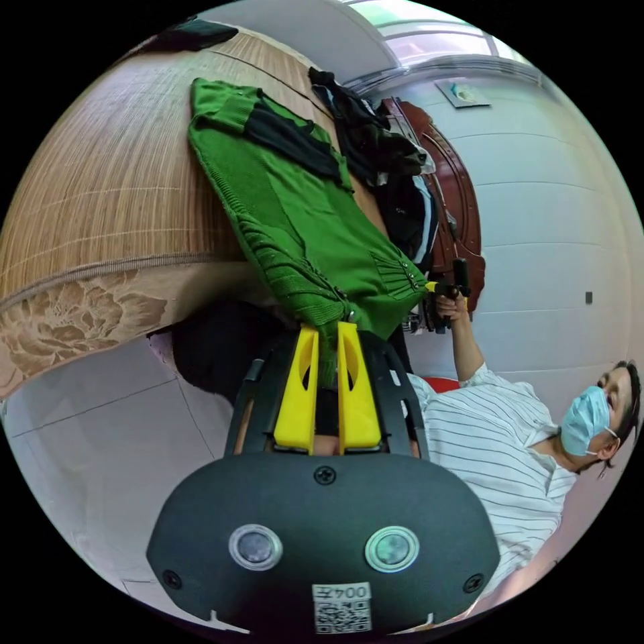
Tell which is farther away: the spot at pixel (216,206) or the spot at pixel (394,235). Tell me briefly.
It's the spot at pixel (394,235).

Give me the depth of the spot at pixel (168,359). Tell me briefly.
0.652 meters or so.

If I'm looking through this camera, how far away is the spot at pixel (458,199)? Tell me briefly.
Estimated at 1.564 meters.

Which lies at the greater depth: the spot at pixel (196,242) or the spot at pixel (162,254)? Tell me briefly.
Probably the spot at pixel (196,242).

